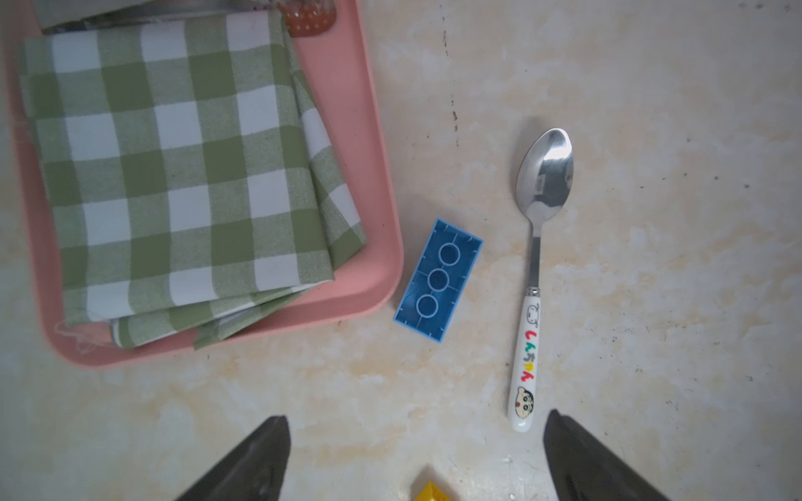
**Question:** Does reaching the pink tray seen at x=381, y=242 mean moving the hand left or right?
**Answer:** Left

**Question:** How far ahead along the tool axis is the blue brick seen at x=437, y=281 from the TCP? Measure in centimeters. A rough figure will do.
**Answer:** 8 cm

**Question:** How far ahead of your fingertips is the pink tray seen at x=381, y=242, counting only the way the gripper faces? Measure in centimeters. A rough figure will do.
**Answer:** 11 cm

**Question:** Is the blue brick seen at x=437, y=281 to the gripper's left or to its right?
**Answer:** Right

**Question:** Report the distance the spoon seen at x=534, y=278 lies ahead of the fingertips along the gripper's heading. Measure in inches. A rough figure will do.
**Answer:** 4 in

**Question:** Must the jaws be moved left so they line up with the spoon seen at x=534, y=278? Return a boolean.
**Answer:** False

